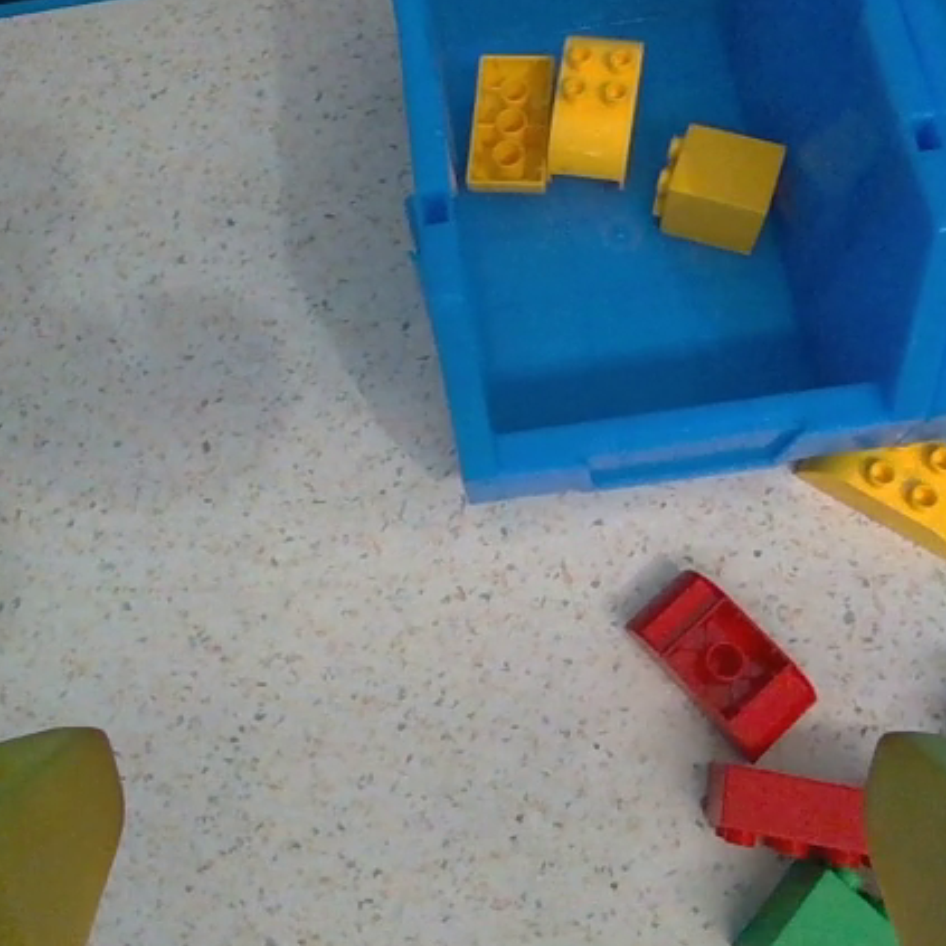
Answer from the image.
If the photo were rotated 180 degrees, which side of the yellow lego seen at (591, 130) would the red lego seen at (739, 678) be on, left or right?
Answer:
left
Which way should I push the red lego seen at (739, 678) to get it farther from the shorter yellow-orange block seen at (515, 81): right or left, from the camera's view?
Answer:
right
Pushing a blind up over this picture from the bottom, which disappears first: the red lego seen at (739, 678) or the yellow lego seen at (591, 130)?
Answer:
the red lego
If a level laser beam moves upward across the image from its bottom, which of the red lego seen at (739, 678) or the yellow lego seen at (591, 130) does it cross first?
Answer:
the red lego
